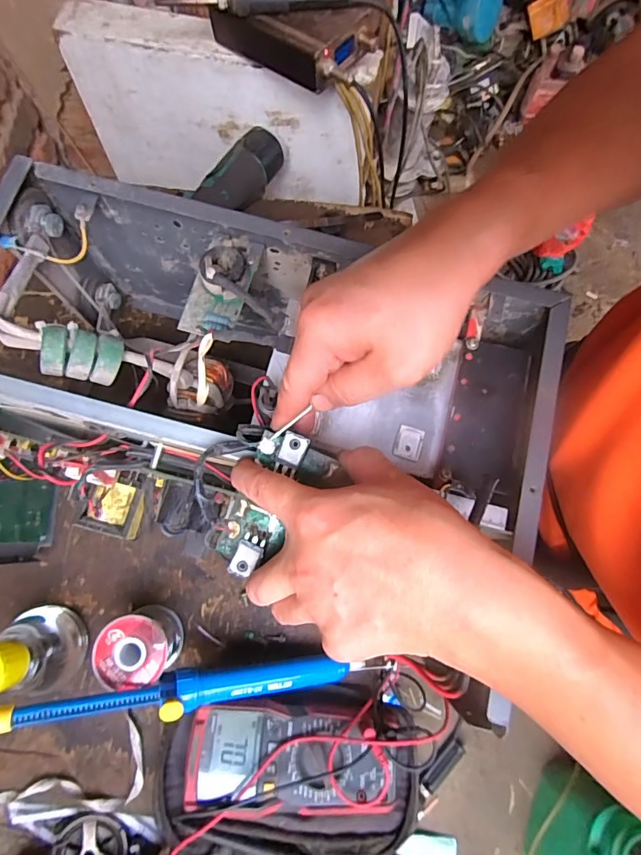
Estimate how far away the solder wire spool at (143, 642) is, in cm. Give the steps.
Edges: (91, 648), (182, 648)
True size ≈ 8.5 cm
Size in pixels = 182 − 91 = 91 px
Focal length ≈ 460 px
Distance = focal length × true size / size in pixels = 460 × 8.5 / 91 = 43.0 cm
